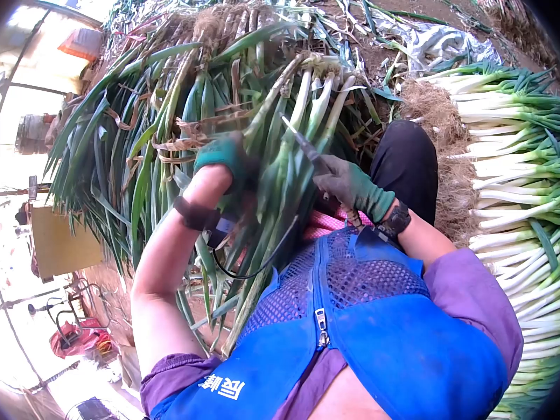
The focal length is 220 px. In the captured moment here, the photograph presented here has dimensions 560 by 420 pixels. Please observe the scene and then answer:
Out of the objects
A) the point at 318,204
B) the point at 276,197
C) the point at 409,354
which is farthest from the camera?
the point at 318,204

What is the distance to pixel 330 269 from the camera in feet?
0.86

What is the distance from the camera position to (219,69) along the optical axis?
0.49 meters

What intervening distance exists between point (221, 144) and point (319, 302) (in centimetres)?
28.0

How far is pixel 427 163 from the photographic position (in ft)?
1.20

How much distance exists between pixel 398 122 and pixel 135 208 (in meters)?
0.65

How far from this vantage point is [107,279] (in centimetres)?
161.8

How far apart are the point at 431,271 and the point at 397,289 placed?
14.0cm

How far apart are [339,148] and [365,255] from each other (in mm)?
426

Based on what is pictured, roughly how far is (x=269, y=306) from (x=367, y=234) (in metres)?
0.17

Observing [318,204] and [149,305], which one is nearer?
[149,305]

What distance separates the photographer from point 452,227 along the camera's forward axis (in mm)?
567

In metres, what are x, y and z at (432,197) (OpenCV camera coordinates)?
(0.343, -0.031, 0.394)

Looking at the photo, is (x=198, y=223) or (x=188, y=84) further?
(x=188, y=84)

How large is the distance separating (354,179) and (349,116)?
22.11 inches

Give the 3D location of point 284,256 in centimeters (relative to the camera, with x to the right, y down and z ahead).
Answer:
(1.0, 9.5, 44.0)

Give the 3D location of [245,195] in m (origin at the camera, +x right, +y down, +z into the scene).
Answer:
(-0.075, -0.031, 0.470)

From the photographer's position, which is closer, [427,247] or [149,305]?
[149,305]

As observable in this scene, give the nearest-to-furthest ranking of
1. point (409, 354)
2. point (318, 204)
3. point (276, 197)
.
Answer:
1. point (409, 354)
2. point (276, 197)
3. point (318, 204)

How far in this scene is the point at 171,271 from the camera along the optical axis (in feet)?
0.90

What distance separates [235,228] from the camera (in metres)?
0.44

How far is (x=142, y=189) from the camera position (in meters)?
0.46

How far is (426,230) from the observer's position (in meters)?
0.31
